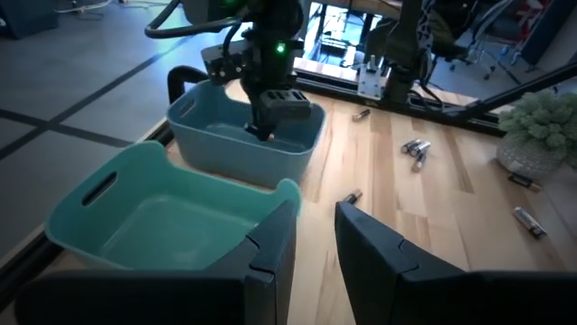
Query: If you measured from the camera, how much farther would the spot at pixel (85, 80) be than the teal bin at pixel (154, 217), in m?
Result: 1.81
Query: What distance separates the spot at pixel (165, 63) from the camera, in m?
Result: 2.55
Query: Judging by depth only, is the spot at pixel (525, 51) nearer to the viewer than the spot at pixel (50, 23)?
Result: No.
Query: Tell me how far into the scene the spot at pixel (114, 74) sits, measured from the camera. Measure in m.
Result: 2.28
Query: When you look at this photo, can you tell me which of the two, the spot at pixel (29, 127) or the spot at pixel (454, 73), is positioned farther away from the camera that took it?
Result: spot at pixel (454, 73)
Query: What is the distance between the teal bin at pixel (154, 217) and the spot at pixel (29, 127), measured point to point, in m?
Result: 1.92
